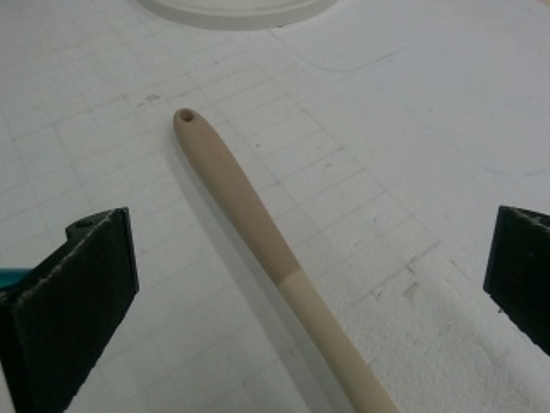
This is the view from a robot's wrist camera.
Of pixel (x=64, y=317) and pixel (x=157, y=260), the one in front from the camera's view is pixel (x=64, y=317).
Measured point to point, the handle at pixel (x=250, y=207) and pixel (x=78, y=291) are 117 millimeters apart.
The handle at pixel (x=250, y=207) appears at a camera distance of 183 millimeters.
A string stretched from pixel (x=162, y=52) to pixel (x=373, y=160) would measure 173 millimeters.
Of pixel (x=373, y=160) and pixel (x=162, y=52), nearest the camera position is pixel (x=373, y=160).
The camera sees pixel (x=394, y=209) at a depth of 199 millimeters.
